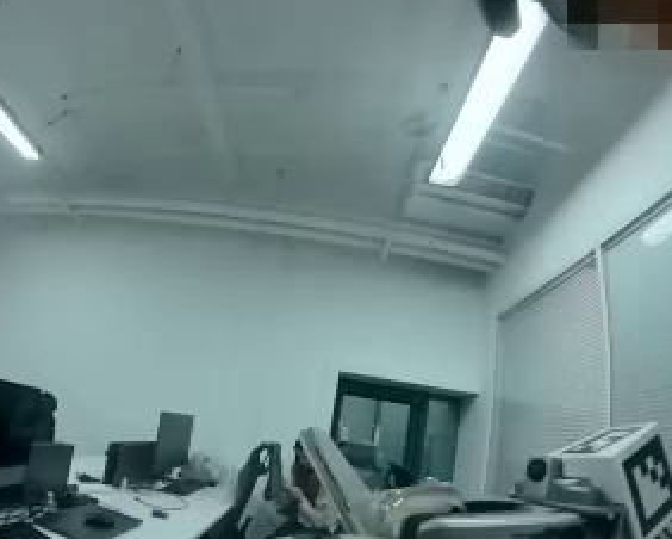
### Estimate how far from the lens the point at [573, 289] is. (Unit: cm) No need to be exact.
approximately 198 centimeters

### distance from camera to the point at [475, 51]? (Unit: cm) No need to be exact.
approximately 227 centimeters

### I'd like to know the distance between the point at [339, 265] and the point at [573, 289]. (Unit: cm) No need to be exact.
approximately 190 centimeters

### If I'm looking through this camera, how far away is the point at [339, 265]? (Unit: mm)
approximately 3275 millimeters

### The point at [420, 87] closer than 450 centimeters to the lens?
yes

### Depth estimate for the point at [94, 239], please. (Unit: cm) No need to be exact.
approximately 328 centimeters

